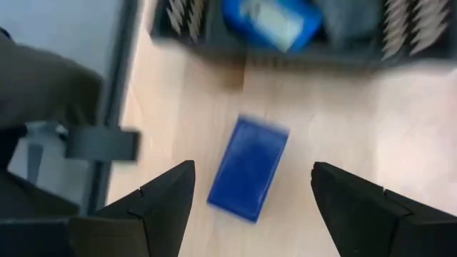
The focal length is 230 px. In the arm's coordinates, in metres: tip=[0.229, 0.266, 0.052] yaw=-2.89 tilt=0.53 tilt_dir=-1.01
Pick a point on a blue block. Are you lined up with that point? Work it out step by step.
Blue block: pixel (248, 178)
Spot straight below the gripper: (256, 167)
Error right in the image ≈ -0.005 m
Error up in the image ≈ -0.006 m
Image right, in the arm's axes = (cos(yaw), sin(yaw)) = (cos(-2.89), sin(-2.89)) = (-0.969, -0.249)
Image up, in the arm's axes = (-sin(yaw), cos(yaw)) = (0.249, -0.969)
Move = error right * image right + error up * image up = -0.005 * (-0.969, -0.249) + (-0.006) * (0.249, -0.969) = (0.003, 0.007) m
Goal = tip + move = (0.229, 0.266) + (0.003, 0.007) = (0.232, 0.273) m
Length of the move = sqrt(0.003^2 + 0.007^2) = 0.008 m
Lined up (within 0.02 m)? 0.008 < 0.02, so yes
